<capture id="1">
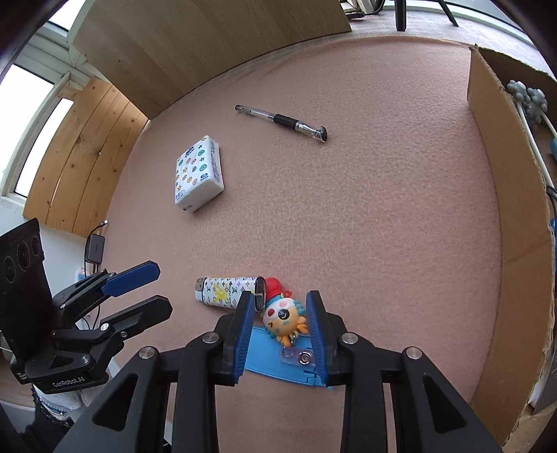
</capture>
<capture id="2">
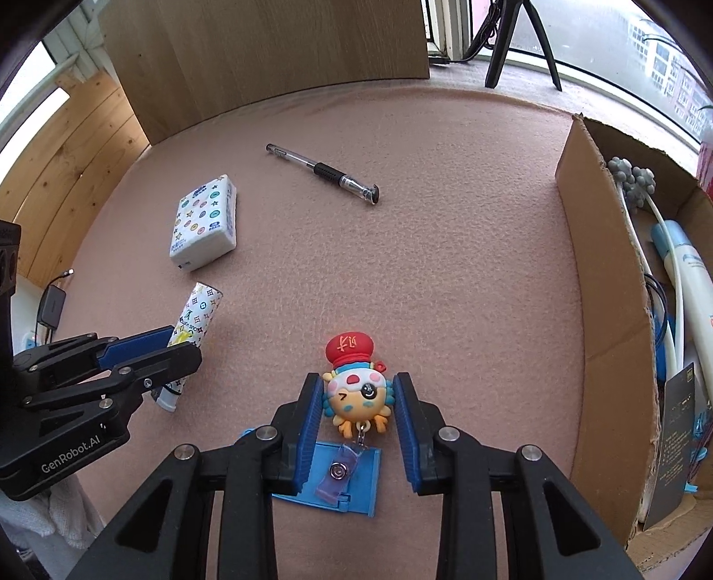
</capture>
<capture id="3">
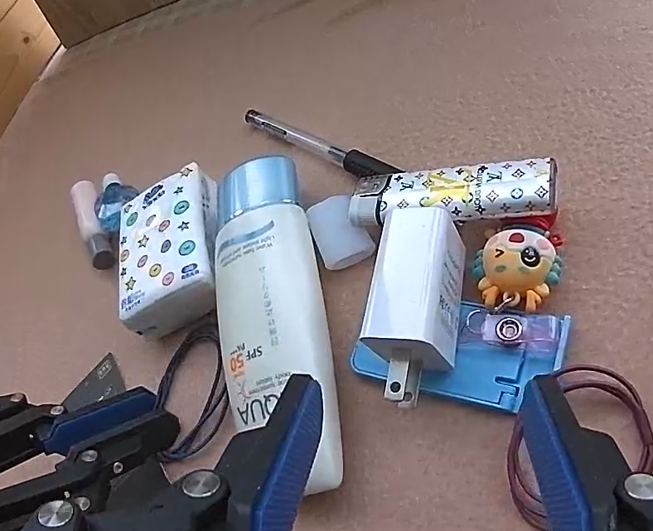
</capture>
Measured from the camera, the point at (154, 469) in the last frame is 214 millimetres away.
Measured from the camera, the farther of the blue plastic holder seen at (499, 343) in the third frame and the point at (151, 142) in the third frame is the point at (151, 142) in the third frame.
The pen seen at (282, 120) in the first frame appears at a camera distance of 182 millimetres.
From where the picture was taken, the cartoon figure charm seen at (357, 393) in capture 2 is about 102 millimetres away.
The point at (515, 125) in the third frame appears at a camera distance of 207 millimetres.
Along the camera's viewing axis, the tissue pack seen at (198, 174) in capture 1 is 190 millimetres out.
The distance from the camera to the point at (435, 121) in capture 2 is 220 millimetres.
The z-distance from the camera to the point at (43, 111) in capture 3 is 468 millimetres.
